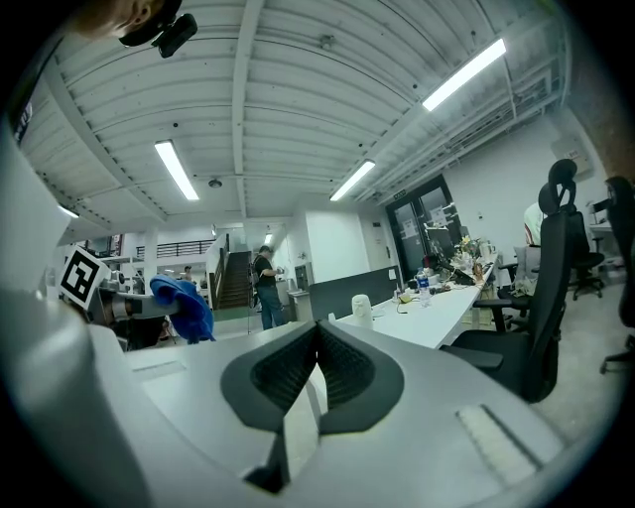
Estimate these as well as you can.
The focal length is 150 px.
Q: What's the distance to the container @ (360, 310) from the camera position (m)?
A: 0.48
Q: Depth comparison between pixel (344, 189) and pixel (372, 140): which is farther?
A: pixel (344, 189)
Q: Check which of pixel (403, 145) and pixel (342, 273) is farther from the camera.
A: pixel (342, 273)
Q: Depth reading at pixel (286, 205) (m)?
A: 3.73
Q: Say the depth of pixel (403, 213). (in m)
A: 3.84
